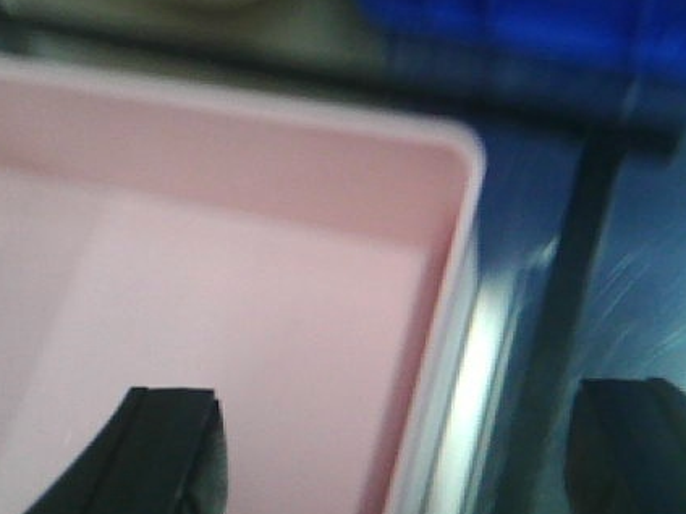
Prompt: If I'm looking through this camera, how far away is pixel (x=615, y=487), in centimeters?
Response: Its depth is about 9.0 centimeters.

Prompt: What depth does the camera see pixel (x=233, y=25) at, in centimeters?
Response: It's roughly 41.3 centimeters from the lens.

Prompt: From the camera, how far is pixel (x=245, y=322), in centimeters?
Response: Somewhere near 35.2 centimeters.

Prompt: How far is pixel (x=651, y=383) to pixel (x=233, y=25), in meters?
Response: Roughly 0.351 meters.

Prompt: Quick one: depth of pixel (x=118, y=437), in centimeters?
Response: The camera is 9.8 centimeters from pixel (x=118, y=437).

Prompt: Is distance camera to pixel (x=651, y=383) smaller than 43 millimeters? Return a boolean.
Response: false

